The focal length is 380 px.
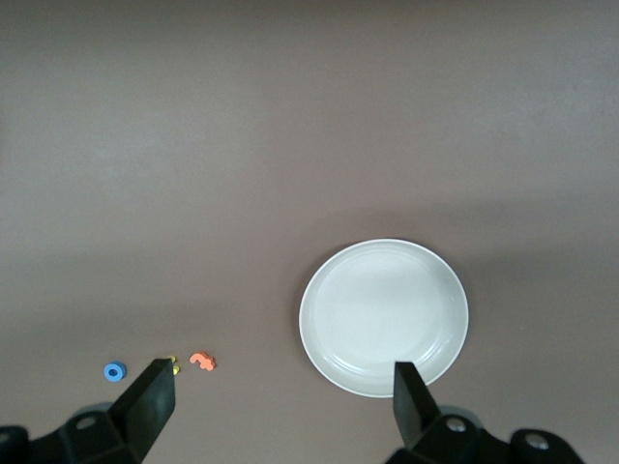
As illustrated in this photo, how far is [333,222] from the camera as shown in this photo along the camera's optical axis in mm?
446

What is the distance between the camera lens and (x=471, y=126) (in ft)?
1.38

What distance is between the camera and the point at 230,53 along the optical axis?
41.7 cm

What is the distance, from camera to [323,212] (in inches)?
17.50

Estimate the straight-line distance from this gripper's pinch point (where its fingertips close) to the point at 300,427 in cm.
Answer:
38.6

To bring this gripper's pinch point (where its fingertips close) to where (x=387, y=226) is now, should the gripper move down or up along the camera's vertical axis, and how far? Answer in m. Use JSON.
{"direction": "up", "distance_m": 0.068}

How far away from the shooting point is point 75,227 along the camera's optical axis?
45.8 centimetres

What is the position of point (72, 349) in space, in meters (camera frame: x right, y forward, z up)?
(-0.315, 0.487, -0.152)

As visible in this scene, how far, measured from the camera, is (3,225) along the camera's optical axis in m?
0.46

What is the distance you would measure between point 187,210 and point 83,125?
0.509ft

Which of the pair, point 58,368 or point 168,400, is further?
point 58,368

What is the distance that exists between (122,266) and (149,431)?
0.39 metres

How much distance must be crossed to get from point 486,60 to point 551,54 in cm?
7.1

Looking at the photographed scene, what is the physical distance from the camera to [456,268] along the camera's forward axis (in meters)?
0.45

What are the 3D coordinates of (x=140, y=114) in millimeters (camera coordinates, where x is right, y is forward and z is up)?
(-199, 432, 138)

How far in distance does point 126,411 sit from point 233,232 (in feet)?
1.14

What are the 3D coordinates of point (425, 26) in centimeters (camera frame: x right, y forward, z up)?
(12.4, 40.6, 22.7)

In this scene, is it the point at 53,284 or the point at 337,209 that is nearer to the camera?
the point at 337,209

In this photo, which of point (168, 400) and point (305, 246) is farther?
point (305, 246)

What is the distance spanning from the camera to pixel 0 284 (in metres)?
0.47

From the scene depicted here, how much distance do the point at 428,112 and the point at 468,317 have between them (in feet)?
0.82

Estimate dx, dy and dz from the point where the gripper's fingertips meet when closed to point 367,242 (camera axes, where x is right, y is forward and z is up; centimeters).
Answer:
(7.3, 26.2, 5.0)

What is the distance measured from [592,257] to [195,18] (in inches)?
21.11

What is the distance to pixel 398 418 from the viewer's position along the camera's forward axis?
13.9 centimetres

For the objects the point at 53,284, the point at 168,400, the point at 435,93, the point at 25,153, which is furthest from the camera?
the point at 53,284

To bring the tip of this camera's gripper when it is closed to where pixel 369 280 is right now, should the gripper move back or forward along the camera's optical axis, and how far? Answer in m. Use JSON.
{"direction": "forward", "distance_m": 0.290}

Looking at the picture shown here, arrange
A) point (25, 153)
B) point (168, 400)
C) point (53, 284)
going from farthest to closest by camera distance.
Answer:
point (53, 284) → point (25, 153) → point (168, 400)
